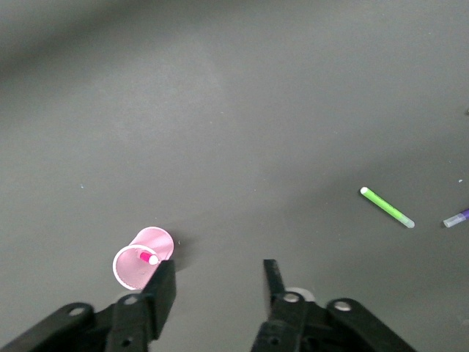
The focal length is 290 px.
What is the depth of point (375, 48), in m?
0.51
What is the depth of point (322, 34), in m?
0.50
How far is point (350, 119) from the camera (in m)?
0.53
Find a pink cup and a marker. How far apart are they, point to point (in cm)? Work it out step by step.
Pink cup: pixel (152, 246), depth ~ 52.6 cm
Marker: pixel (365, 191), depth ~ 55.1 cm
Difference across the image ~ 42.0 cm
Depth difference = 55.1 - 52.6 = 2.5 cm
Straight-line distance = sqrt(difference across the image**2 + depth difference**2) = sqrt(42.0**2 + 2.5**2) = 42.1 cm
